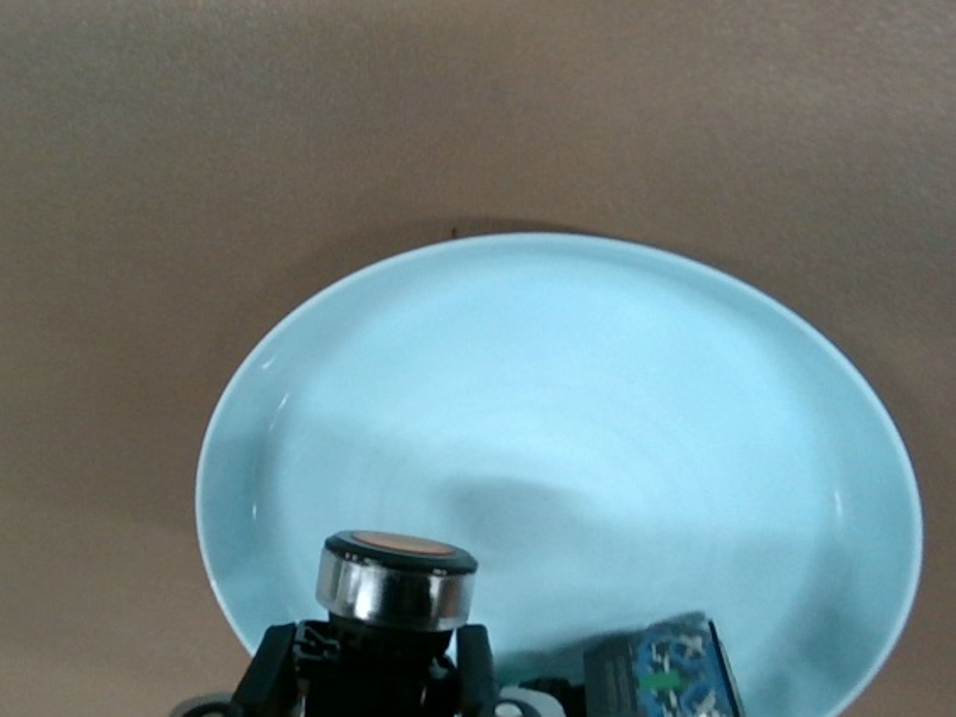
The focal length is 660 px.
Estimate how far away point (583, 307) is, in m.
0.15
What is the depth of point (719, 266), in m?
0.14
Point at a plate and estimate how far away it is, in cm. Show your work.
Location: (595, 414)
Edges: (221, 399), (919, 548)
Size in pixels = √((919 − 221)² + (548 − 399)²) = 714 px
Physical size ≈ 16.7 cm
Distance = focal length × physical size / size in pixels = 660 × 16.7 / 714 = 15.4 cm
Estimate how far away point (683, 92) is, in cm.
13.0
